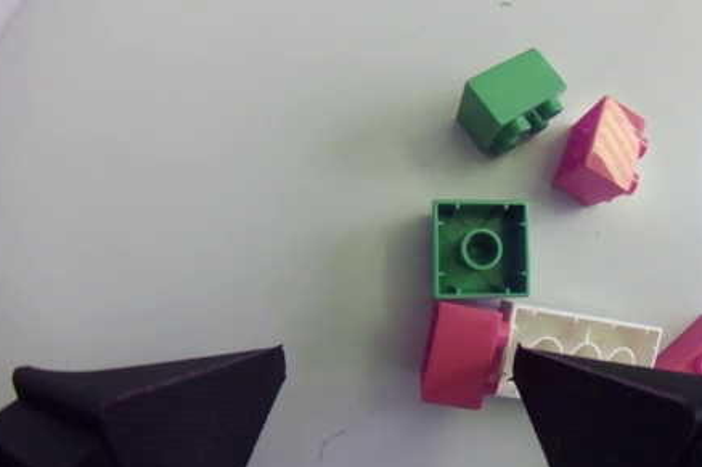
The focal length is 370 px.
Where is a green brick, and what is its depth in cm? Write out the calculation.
Location: (479, 225)
Edge pixels: (434, 249), (527, 249)
Span in pixels = 527 - 434 = 93 px
Physical span ≈ 3.1 cm
Depth = focal length · physical span / span in pixels = 370 · 3.1 / 93 = 12.3 cm
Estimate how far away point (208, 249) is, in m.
0.141
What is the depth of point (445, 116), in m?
0.136
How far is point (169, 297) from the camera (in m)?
0.142
